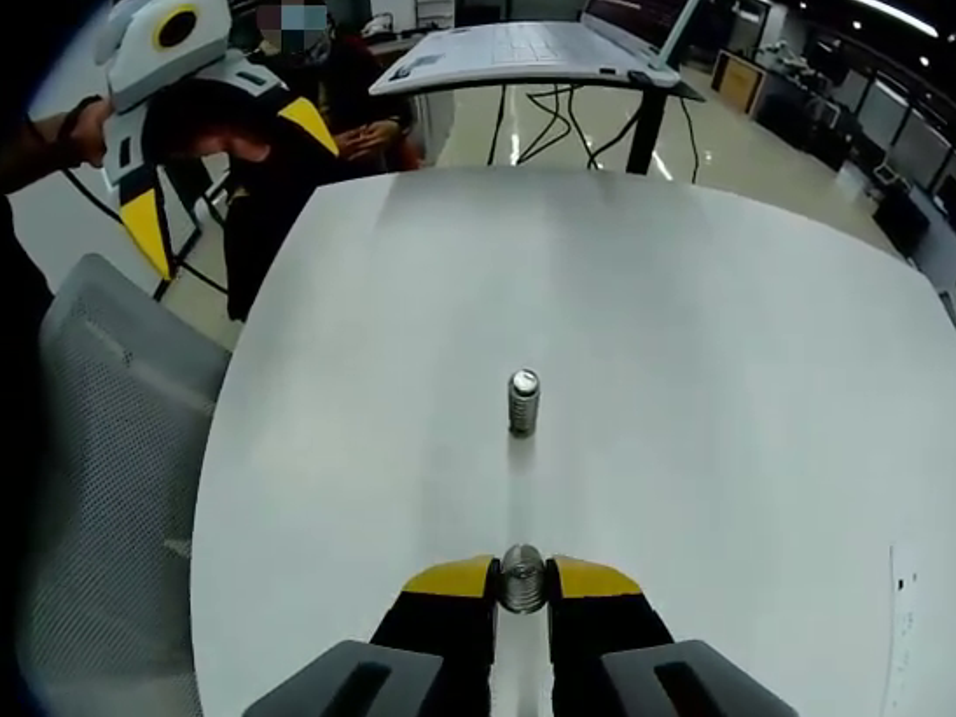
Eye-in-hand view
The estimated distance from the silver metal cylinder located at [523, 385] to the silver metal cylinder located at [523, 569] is 9 centimetres.
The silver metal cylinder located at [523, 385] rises 6 centimetres from the work surface.
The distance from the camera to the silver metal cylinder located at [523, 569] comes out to 11 centimetres.
